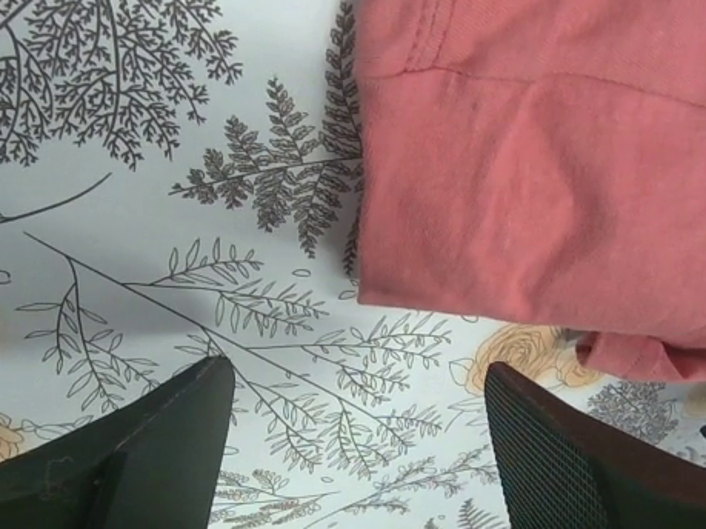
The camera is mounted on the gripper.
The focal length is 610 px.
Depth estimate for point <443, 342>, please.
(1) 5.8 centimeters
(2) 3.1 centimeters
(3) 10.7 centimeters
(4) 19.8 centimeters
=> (4) 19.8 centimeters
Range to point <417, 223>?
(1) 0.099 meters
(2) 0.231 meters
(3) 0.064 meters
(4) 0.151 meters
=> (4) 0.151 meters
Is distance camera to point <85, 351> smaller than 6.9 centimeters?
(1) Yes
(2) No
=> (2) No
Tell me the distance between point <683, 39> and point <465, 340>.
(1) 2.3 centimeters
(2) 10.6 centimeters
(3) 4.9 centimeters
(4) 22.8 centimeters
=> (2) 10.6 centimeters
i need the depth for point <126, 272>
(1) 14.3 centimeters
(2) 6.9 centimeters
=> (1) 14.3 centimeters
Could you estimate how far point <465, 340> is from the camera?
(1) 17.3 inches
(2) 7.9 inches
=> (2) 7.9 inches
